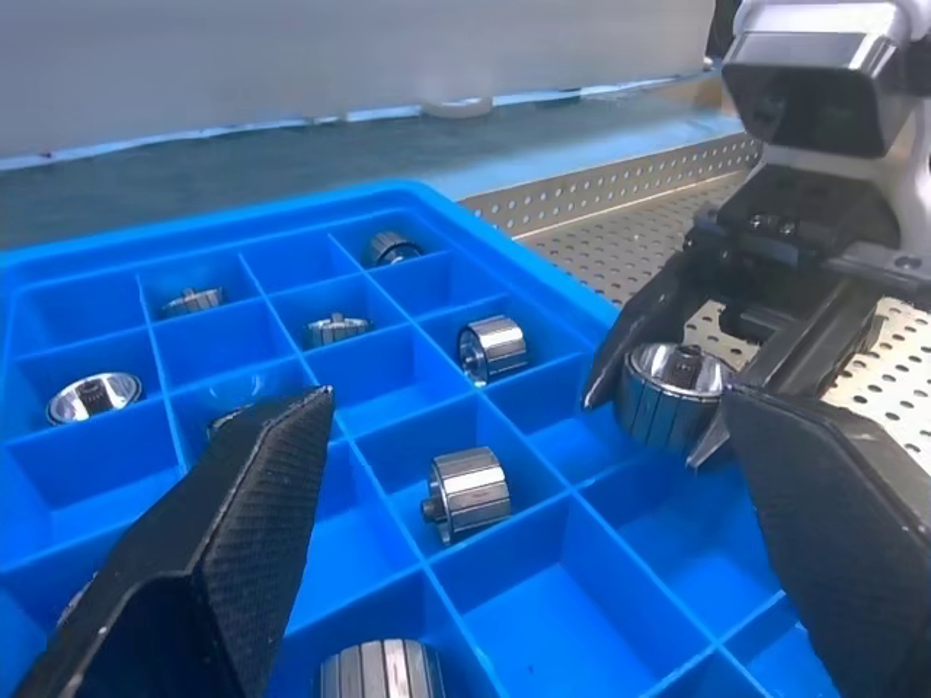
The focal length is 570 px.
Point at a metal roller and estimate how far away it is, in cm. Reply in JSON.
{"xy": [383, 668], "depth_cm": 13.9}
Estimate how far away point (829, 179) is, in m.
0.174
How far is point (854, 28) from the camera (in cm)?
13.7
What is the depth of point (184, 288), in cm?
29.9
